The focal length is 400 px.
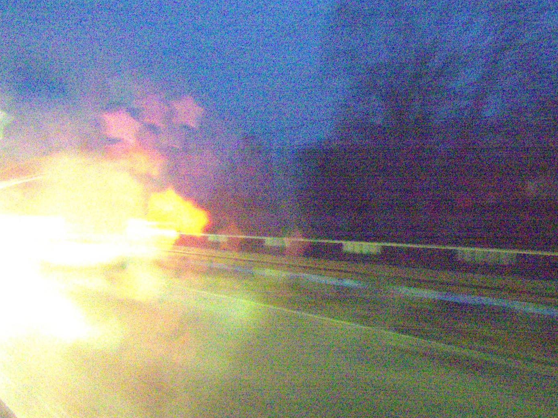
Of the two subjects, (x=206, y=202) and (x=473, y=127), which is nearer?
(x=206, y=202)

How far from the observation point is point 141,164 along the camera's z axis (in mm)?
6065

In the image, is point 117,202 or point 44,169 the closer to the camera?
point 117,202

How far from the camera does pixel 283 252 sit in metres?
8.47

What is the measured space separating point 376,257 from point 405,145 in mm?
10967

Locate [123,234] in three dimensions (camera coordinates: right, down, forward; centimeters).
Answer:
(-213, 34, 578)

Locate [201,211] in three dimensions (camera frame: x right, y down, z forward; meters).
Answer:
(-1.26, 0.04, 6.78)

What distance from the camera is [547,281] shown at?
65.7 ft

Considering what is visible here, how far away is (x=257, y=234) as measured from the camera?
10.5m

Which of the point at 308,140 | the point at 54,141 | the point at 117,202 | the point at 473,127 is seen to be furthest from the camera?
the point at 308,140

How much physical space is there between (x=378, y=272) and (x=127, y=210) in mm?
22535

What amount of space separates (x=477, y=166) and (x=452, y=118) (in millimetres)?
4731

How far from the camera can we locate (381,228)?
39168 millimetres

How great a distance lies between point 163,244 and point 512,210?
90.7ft

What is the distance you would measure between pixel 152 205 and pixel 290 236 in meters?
4.15

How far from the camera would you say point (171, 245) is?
21.0 feet

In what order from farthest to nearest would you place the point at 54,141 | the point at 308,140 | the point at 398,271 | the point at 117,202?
the point at 308,140 > the point at 398,271 > the point at 54,141 > the point at 117,202

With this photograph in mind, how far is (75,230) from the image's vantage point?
546 centimetres

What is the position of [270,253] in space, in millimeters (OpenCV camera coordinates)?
(-147, 842, 8008)

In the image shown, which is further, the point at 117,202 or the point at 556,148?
the point at 556,148

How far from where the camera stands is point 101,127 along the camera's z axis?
5686 millimetres

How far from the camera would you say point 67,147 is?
596 cm

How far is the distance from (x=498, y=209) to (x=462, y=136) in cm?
670
